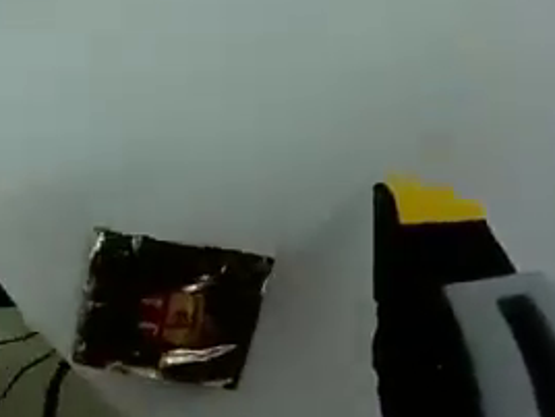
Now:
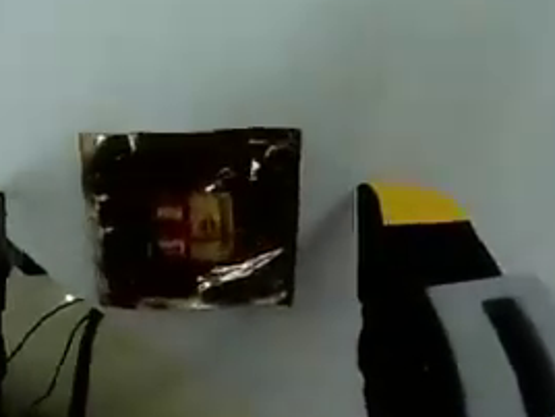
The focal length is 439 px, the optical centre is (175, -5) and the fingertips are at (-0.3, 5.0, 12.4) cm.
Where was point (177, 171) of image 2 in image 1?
[165, 271]
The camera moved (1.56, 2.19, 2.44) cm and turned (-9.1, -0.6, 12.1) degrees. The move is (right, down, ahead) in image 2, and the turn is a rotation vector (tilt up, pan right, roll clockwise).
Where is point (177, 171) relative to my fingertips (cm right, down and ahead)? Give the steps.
Match in image 1: (165, 271)
Lens distortion: too large to triangulate
Estimated depth ≈ 12.2 cm
Right of the camera ≈ 0.1 cm
Down from the camera ≈ 5.2 cm
From the fingertips = (right, down, depth) − fingertips = (0.1, 5.2, 12.2) − (-0.3, 5.0, 12.4) = (0.4, 0.2, -0.2) cm
Between the fingers? yes
